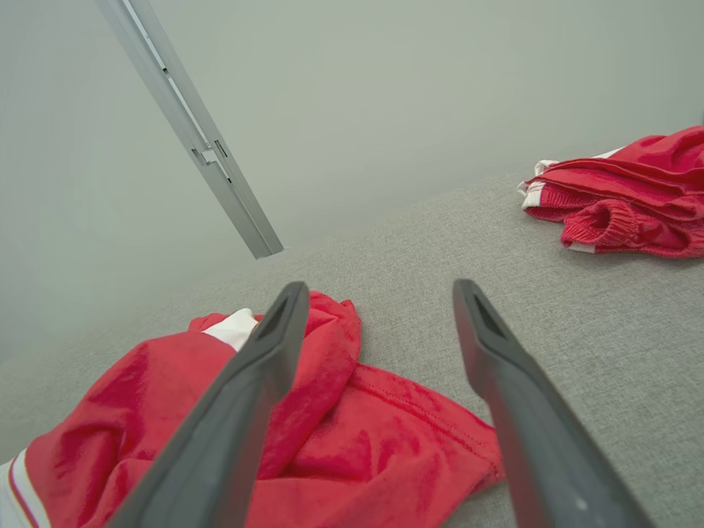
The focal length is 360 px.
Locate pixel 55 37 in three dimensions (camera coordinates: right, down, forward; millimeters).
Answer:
(-516, -394, 624)

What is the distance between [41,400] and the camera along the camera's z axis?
1.300 feet

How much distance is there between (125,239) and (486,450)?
34.61 inches

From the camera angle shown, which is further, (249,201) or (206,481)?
(249,201)

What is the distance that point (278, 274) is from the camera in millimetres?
432

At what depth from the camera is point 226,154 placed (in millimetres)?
730

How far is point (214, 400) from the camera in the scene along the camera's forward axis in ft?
0.229

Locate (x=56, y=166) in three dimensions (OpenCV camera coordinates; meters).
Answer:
(-0.597, -0.197, 0.742)

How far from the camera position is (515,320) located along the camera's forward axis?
241mm

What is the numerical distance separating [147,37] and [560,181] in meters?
0.703

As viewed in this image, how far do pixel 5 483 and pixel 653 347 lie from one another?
405mm

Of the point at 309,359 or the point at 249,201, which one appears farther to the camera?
the point at 249,201

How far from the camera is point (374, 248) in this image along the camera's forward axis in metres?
0.394

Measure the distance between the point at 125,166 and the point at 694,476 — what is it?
89.8 centimetres

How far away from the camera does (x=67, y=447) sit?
0.219 meters

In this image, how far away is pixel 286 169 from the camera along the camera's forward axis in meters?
0.742

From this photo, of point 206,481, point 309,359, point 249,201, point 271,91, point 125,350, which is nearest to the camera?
point 206,481

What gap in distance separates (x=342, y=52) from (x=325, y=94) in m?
0.077

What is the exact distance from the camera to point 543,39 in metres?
0.614

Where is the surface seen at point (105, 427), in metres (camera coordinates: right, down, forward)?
(-0.154, 0.102, 0.228)

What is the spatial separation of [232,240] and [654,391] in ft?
2.578

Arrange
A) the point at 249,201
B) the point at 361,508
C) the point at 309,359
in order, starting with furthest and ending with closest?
the point at 249,201 > the point at 309,359 > the point at 361,508

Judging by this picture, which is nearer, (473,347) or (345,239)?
(473,347)
